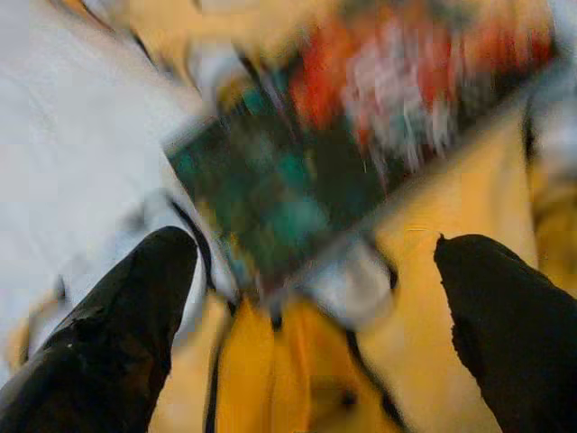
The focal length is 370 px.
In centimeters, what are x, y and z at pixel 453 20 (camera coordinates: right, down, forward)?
(8.5, -9.8, 18.6)

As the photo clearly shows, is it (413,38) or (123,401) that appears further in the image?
(413,38)

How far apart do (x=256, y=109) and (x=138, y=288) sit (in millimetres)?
165

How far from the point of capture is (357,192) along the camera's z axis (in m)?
0.188

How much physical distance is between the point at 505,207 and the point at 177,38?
9.14 inches

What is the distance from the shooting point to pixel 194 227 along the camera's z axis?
0.701 feet

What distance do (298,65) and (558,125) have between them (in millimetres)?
136

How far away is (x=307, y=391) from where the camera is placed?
16.6 centimetres

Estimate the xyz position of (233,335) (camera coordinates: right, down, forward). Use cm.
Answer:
(-2.7, 6.1, 18.0)

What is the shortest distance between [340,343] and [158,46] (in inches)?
9.23

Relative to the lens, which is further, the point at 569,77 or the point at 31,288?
the point at 31,288

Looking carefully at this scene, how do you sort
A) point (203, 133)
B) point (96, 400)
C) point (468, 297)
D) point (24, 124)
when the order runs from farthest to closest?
point (24, 124) → point (203, 133) → point (468, 297) → point (96, 400)

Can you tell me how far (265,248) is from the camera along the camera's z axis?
193 millimetres

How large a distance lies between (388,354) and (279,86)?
0.158 m

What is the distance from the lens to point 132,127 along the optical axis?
276 mm

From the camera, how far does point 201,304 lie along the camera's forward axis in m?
0.188

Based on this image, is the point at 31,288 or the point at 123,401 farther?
the point at 31,288

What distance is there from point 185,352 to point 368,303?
9.2cm

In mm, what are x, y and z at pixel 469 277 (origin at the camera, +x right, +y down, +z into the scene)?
(43, 16, 86)

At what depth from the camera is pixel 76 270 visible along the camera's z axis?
0.744 feet

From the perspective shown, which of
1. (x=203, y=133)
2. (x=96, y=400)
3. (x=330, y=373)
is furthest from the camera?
(x=203, y=133)

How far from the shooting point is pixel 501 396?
0.072 meters

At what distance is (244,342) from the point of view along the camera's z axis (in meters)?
0.177
